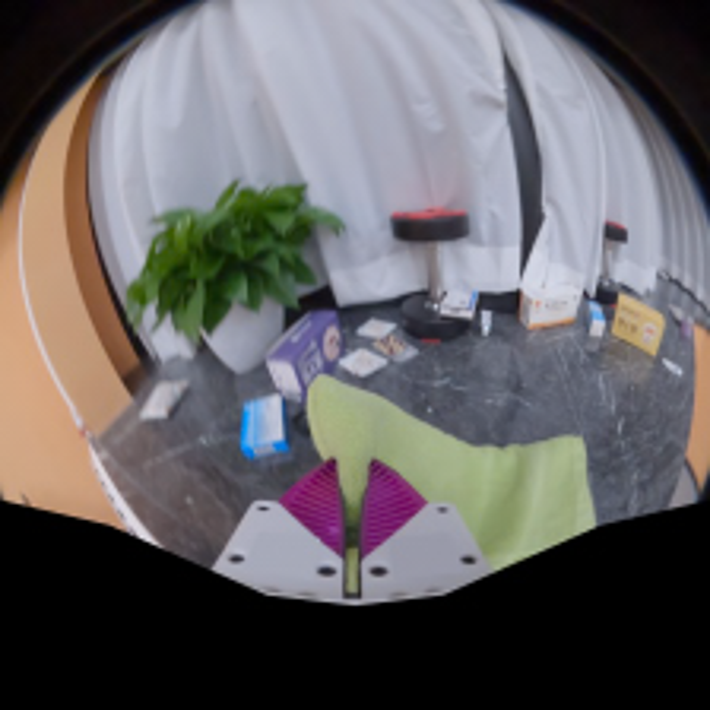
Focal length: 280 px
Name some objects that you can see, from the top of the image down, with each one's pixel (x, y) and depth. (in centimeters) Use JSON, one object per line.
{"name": "green potted plant", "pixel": [226, 274], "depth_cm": 43.0}
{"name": "white tissue box", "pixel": [556, 305], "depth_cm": 52.6}
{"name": "white packet", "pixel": [375, 328], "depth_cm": 66.5}
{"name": "purple box", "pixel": [312, 347], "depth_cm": 49.3}
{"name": "white packet", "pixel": [362, 362], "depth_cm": 55.5}
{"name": "white packet", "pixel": [166, 394], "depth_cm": 54.3}
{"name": "blue box", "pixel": [264, 432], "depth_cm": 40.7}

